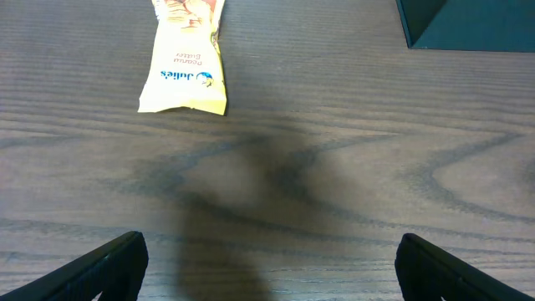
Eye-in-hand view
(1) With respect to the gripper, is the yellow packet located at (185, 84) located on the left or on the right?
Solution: left
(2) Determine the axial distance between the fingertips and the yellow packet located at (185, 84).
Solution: 13.7 cm
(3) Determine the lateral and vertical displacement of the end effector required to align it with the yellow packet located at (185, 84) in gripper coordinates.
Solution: 6.4 cm left; 2.7 cm up
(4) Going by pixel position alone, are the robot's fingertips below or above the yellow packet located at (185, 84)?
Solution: below
